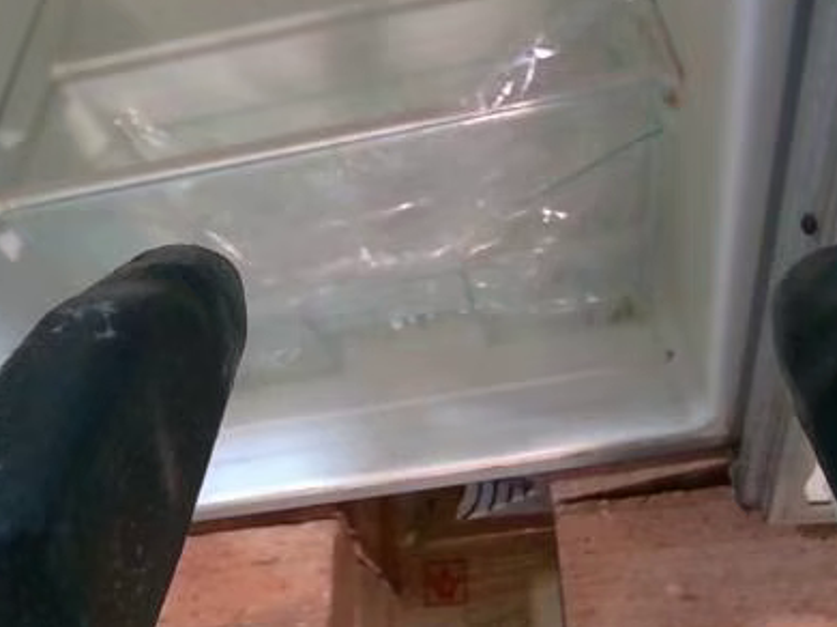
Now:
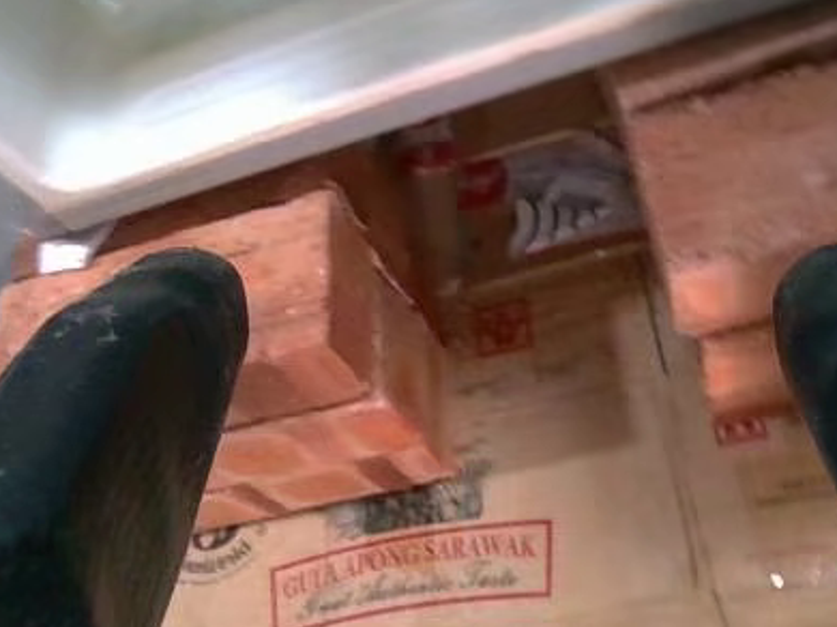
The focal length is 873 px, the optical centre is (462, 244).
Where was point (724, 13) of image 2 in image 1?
[626, 454]
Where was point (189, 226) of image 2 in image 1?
[224, 530]
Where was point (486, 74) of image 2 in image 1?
[459, 471]
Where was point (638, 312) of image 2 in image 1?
[550, 587]
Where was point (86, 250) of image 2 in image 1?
hidden
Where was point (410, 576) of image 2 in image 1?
out of view
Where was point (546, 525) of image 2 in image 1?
out of view
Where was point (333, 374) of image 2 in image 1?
out of view
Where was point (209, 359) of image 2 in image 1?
on the gripper
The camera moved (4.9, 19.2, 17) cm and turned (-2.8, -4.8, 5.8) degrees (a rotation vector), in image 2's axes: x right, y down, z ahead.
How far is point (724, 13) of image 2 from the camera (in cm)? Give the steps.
Same point in image 1: (626, 454)
Lens distortion: small
With the camera's turn undone = (626, 454) rotated by (2.8, 4.8, -5.8) degrees = (720, 392)
Shift in y = 392 − 13 = 379 px
Pixels from centre = 392 − 244 = 148 px
Depth = (focal length × move down − pixels from centre × move ahead) / shift = (873 × 19.2 − 148 × 17) / 379 = (16761.6 − 2516) / 379 = 14245.6 / 379 = 37.6 cm
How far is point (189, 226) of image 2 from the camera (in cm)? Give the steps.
Same point in image 1: (224, 530)
Lens distortion: small
With the camera's turn undone = (224, 530) rotated by (2.8, 4.8, -5.8) degrees = (331, 497)
Shift in y = 497 − 226 = 271 px
Pixels from centre = 497 − 244 = 253 px
Depth = (focal length × move down − pixels from centre × move ahead) / shift = (873 × 19.2 − 253 × 17) / 271 = (16761.6 − 4301) / 271 = 12460.6 / 271 = 46.0 cm
